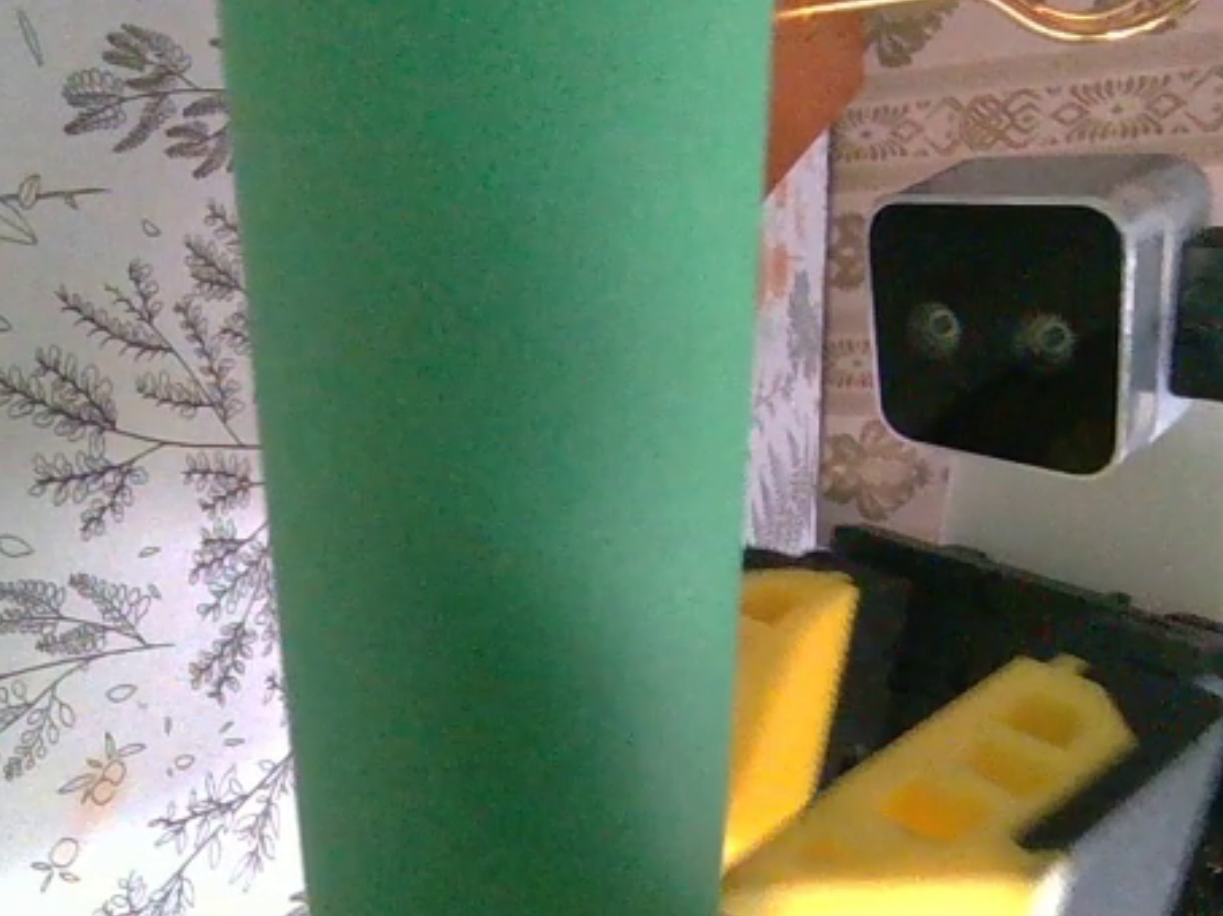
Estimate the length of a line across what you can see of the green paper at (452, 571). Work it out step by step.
Actual span ≈ 2.1 cm
Edge pixels: (278, 571), (736, 571)
Apparent span = 736 − 278 = 458 px
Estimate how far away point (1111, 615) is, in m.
0.153
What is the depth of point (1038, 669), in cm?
14.4
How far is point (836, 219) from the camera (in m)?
0.659
